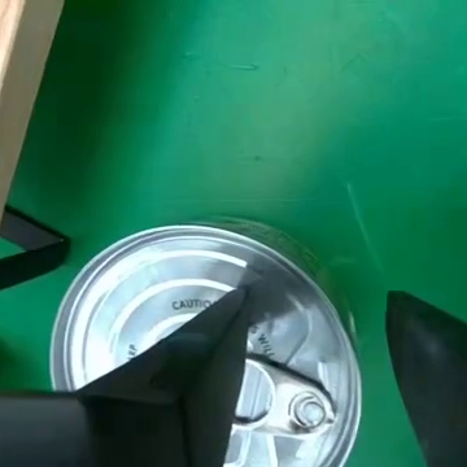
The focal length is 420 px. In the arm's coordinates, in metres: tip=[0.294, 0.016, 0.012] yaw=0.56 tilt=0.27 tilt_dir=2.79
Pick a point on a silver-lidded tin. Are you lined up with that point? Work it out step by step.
Silver-lidded tin: pixel (148, 309)
Where the gripper would land: (304, 310)
Gap right in the picture ≈ -0.041 m
Gap up in the picture ≈ 0.001 m
Picture right, in the arm's axes = (cos(yaw), sin(yaw)) = (cos(0.56), sin(0.56)) = (0.847, 0.531)
Picture up, in the arm's axes = (-sin(yaw), cos(yaw)) = (-0.531, 0.847)
Move = gap right × picture right + gap up × picture up = -0.041 × (0.847, 0.531) + 0.001 × (-0.531, 0.847) = (-0.035, -0.021) m
Target = tip + move = (0.294, 0.016) + (-0.035, -0.021) = (0.259, -0.005) m
Length of the move = √((-0.035)² + (-0.021)²) = 0.041 m
Lined up (within 0.02 m)? 0.041 ≥ 0.02, so no
